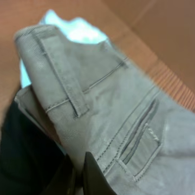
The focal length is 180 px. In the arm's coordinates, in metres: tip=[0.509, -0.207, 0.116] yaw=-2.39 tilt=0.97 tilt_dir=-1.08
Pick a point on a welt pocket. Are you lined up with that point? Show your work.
Welt pocket: at (140, 136)
Spot straight below the gripper: (42, 174)
Gap right in the image ≈ 0.109 m
Gap up in the image ≈ 0.045 m
Image right, in the arm's axes = (cos(yaw), sin(yaw)) = (cos(-2.39), sin(-2.39)) = (-0.731, -0.683)
Image up, in the arm's axes = (-sin(yaw), cos(yaw)) = (0.683, -0.731)
Move = gap right × image right + gap up × image up = 0.109 × (-0.731, -0.683) + 0.045 × (0.683, -0.731) = (-0.049, -0.107) m
New position = tip + move = (0.509, -0.207) + (-0.049, -0.107) = (0.460, -0.314) m
Length of the move = √((-0.049)² + (-0.107)²) = 0.118 m
Lined up (within 0.02 m)? 0.118 ≥ 0.02, so no
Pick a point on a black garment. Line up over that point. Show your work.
Black garment: at (23, 157)
Spot straight below the gripper: (42, 174)
Gap right in the image ≈ -0.021 m
Gap up in the image ≈ 0.017 m
Image right, in the arm's axes = (cos(yaw), sin(yaw)) = (cos(-2.39), sin(-2.39)) = (-0.731, -0.683)
Image up, in the arm's axes = (-sin(yaw), cos(yaw)) = (0.683, -0.731)
Move = gap right × image right + gap up × image up = -0.021 × (-0.731, -0.683) + 0.017 × (0.683, -0.731) = (0.027, 0.002) m
New position = tip + move = (0.509, -0.207) + (0.027, 0.002) = (0.536, -0.205) m
Length of the move = √(0.027² + 0.002²) = 0.027 m
Already lined up (within 0.02 m)? 0.027 ≥ 0.02, so no
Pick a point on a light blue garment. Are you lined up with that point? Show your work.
Light blue garment: at (70, 29)
Spot straight below the gripper: (42, 174)
Gap right in the image ≈ 0.023 m
Gap up in the image ≈ 0.227 m
Image right, in the arm's axes = (cos(yaw), sin(yaw)) = (cos(-2.39), sin(-2.39)) = (-0.731, -0.683)
Image up, in the arm's axes = (-sin(yaw), cos(yaw)) = (0.683, -0.731)
Move = gap right × image right + gap up × image up = 0.023 × (-0.731, -0.683) + 0.227 × (0.683, -0.731) = (0.138, -0.182) m
New position = tip + move = (0.509, -0.207) + (0.138, -0.182) = (0.647, -0.389) m
Length of the move = √(0.138² + (-0.182)²) = 0.228 m
Lined up (within 0.02 m)? 0.228 ≥ 0.02, so no
